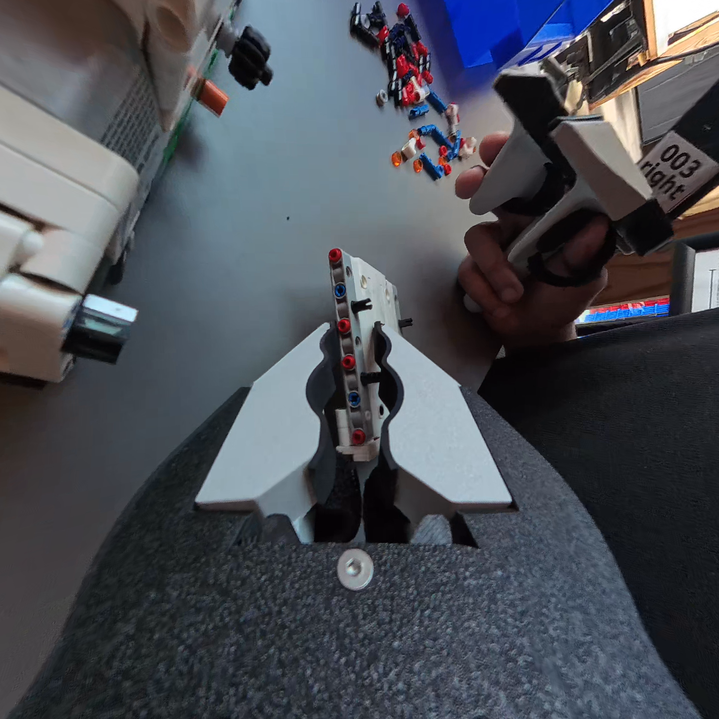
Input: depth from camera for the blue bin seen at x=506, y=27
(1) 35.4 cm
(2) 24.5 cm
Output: 2
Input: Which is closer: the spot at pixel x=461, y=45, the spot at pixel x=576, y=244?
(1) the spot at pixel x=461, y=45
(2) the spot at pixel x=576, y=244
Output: 2
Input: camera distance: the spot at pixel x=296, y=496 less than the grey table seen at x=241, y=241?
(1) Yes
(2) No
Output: 1
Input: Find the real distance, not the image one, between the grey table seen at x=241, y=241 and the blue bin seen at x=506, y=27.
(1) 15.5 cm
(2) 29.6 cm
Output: 2
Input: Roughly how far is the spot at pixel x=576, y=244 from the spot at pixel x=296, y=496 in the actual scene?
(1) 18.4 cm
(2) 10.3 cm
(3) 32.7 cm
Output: 1
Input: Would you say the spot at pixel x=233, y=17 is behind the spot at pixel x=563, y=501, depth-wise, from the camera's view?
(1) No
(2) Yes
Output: 2
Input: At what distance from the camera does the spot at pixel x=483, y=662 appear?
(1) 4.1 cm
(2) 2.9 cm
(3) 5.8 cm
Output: 1
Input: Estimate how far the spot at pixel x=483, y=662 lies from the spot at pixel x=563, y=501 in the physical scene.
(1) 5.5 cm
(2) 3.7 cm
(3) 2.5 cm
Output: 2
